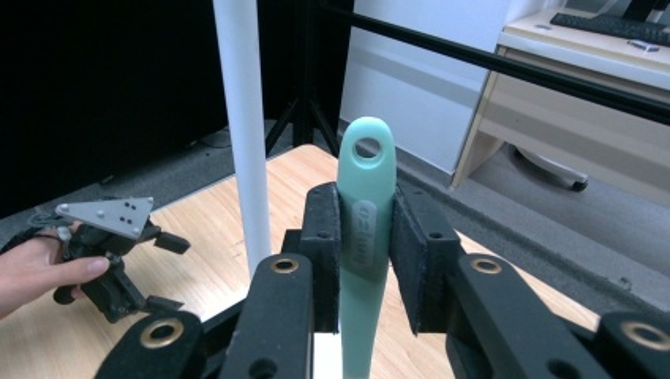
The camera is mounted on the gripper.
<question>Estimate the distance between the camera and point (473, 131).</question>
<answer>roughly 1.47m</answer>
<question>How far is point (97, 116) from me, looking through this camera?</question>
<answer>roughly 1.24m</answer>
<question>Guess how far point (542, 240) is from the lens.</question>
<answer>roughly 1.41m</answer>
<question>Estimate how far from the lens point (392, 95) is.</question>
<answer>roughly 1.64m</answer>
<question>I'd like the distance from the camera to point (327, 296).</question>
<answer>roughly 0.08m</answer>
